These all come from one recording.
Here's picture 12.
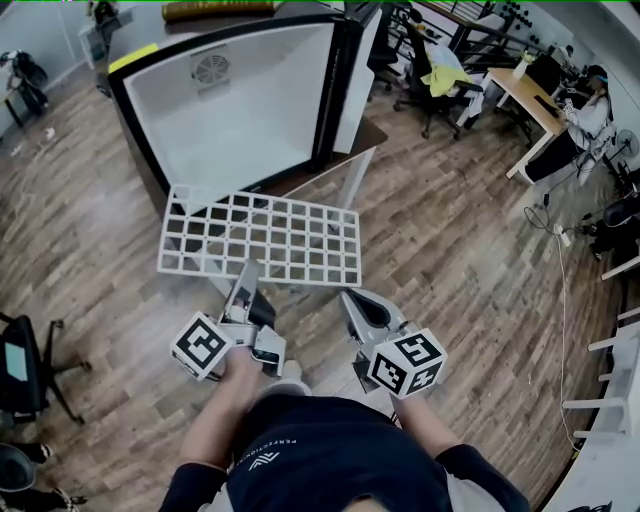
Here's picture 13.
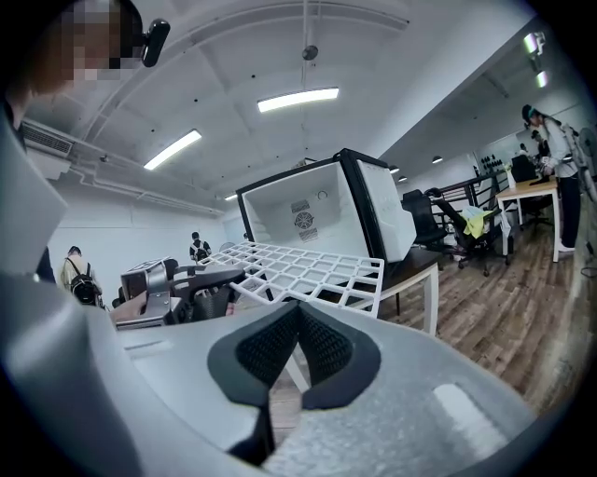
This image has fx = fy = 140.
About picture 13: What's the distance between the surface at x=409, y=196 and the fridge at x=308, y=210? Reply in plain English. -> About 2.11 m, straight-line.
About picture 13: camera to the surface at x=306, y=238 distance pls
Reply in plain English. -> I'd estimate 0.68 m.
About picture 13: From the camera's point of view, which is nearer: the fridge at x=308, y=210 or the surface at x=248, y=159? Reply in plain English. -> The fridge at x=308, y=210 is closer to the camera.
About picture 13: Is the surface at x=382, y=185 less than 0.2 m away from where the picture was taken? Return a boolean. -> False
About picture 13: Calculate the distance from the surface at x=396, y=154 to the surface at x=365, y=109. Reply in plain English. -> Straight line: 1.34 m.
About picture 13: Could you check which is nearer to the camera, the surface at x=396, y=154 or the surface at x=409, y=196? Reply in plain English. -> The surface at x=409, y=196 sits closer.
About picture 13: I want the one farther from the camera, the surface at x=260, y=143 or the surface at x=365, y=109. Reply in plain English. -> I think the surface at x=260, y=143.
